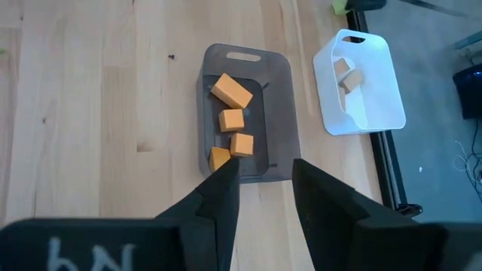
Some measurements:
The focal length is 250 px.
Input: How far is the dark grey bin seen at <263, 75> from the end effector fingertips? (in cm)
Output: 34
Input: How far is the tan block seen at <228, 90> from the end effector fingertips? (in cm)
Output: 29
